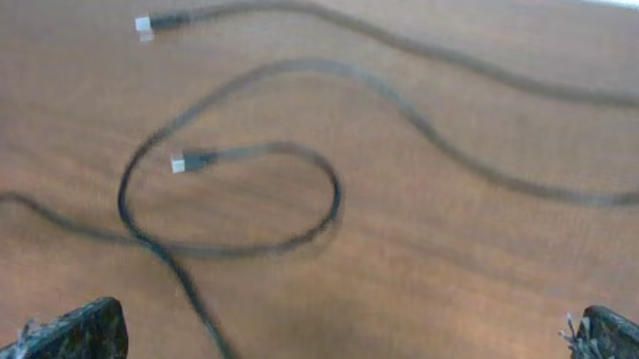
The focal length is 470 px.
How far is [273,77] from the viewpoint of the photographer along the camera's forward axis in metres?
0.385

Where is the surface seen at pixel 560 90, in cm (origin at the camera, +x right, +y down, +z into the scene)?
(19.5, -7.2, 36.1)

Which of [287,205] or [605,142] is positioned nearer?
[287,205]

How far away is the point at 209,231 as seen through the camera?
10.78 inches

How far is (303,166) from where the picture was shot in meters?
0.308

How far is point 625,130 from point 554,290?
163 millimetres

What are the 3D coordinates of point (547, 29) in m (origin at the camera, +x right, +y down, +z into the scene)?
(0.223, -0.147, 0.435)

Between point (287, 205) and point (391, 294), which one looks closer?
point (391, 294)

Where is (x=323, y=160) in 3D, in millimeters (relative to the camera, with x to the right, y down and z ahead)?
(4, -13, 311)

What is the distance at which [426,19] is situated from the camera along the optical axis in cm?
45.1

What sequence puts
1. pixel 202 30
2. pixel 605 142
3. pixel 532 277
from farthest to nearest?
pixel 202 30, pixel 605 142, pixel 532 277

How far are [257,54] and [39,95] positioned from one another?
172 mm

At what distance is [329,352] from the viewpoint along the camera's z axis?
0.723 feet

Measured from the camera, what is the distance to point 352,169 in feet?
1.000

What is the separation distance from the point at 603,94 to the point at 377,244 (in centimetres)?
24.2

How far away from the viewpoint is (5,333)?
23.5cm

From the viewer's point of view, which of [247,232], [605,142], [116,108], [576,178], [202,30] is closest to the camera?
[247,232]

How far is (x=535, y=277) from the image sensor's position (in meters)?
0.242

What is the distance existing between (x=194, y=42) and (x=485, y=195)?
29.3 cm

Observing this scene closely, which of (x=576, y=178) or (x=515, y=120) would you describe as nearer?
(x=576, y=178)

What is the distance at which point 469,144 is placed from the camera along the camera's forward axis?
1.041ft

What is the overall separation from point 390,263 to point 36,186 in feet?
0.732

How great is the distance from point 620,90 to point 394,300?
275mm
